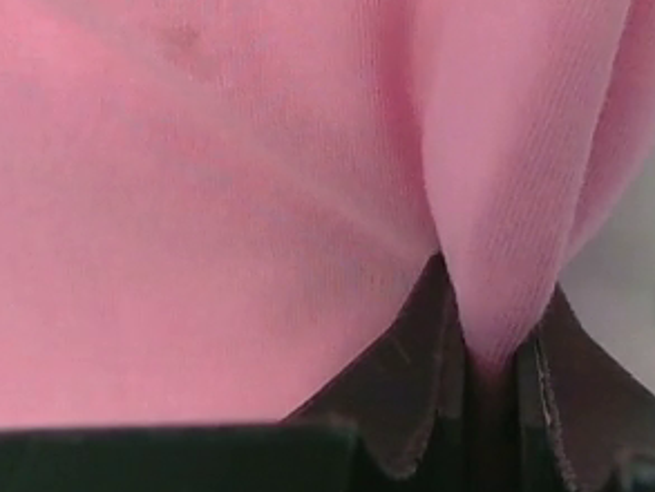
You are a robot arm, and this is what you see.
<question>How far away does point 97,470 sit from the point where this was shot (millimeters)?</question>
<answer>36 mm</answer>
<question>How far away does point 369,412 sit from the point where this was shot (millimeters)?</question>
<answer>84 mm</answer>
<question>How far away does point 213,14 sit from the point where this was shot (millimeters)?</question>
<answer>143 mm</answer>
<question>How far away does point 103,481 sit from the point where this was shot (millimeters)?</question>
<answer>36 mm</answer>
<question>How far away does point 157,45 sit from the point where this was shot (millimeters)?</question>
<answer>148 mm</answer>
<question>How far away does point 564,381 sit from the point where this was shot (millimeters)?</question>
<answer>89 mm</answer>
